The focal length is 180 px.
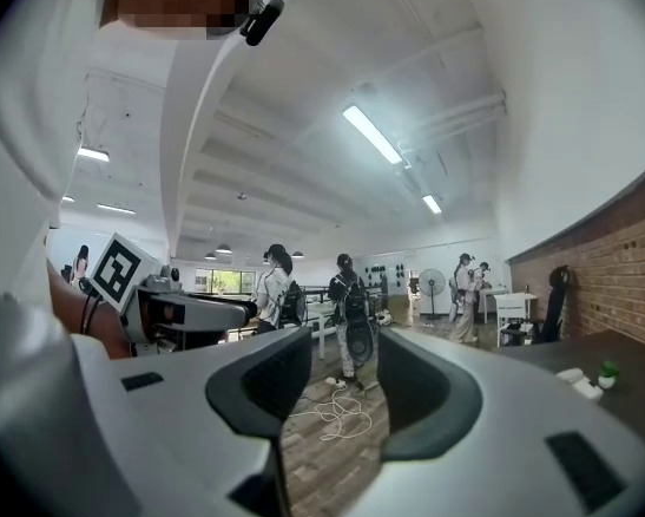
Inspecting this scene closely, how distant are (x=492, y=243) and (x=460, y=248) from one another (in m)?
0.876

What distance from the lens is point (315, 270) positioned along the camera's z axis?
5.282m

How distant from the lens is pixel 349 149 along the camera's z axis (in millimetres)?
2664

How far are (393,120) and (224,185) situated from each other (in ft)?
11.995

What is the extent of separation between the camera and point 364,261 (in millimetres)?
5460

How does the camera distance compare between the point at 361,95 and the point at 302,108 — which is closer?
the point at 361,95

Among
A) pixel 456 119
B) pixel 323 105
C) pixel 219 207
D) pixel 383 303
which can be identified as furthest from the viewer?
pixel 383 303

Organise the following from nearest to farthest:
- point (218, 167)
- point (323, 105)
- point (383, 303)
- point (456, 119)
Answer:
point (456, 119) < point (323, 105) < point (218, 167) < point (383, 303)

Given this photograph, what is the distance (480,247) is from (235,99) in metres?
5.959

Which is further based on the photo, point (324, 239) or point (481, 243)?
point (324, 239)

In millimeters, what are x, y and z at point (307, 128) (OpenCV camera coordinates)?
(-265, -1903, 2231)

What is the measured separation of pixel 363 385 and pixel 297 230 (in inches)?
189.68

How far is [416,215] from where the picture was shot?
16.610ft

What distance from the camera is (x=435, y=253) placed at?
4634mm

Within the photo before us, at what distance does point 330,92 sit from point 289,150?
1337 mm

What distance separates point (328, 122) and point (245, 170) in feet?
6.548

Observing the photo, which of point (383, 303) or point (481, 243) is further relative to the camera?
point (383, 303)

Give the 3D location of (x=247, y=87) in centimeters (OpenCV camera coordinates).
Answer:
(-97.8, -201.5, 153.8)

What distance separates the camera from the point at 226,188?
370.2 cm

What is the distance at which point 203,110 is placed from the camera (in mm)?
1521

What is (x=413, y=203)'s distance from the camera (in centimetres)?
455.6

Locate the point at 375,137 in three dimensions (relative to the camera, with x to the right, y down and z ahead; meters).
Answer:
(0.610, -1.437, 1.775)

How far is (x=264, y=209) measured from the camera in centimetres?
478.1
